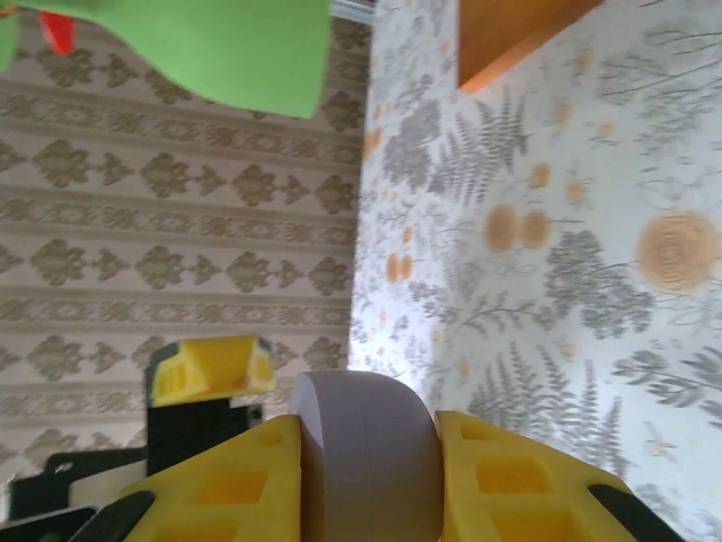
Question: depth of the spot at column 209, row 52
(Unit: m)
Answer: about 0.226 meters

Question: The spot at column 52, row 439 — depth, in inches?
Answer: about 25.6 inches

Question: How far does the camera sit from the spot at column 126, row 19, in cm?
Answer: about 22.6 centimeters

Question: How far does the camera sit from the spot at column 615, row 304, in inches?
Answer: about 10.2 inches

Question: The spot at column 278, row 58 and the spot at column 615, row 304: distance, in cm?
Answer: about 23.6 centimeters

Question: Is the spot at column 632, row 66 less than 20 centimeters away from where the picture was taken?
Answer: nope

